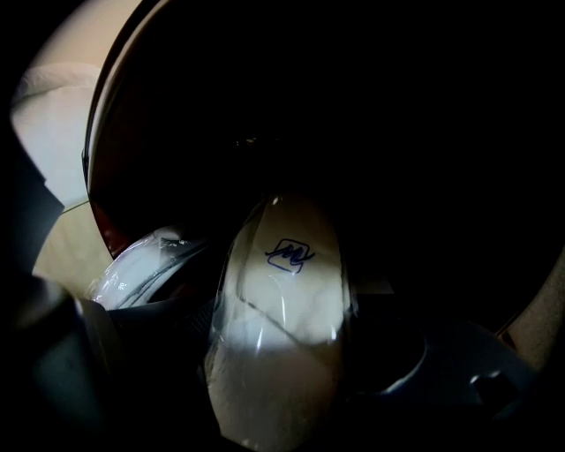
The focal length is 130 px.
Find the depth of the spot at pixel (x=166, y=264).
162mm
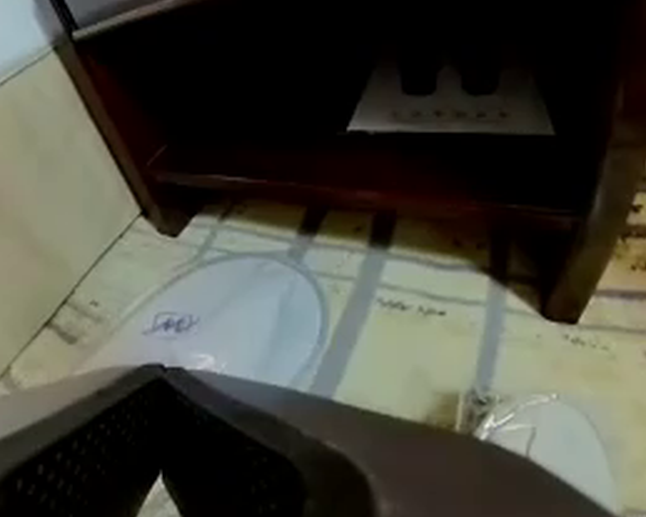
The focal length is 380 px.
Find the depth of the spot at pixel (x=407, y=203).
329mm
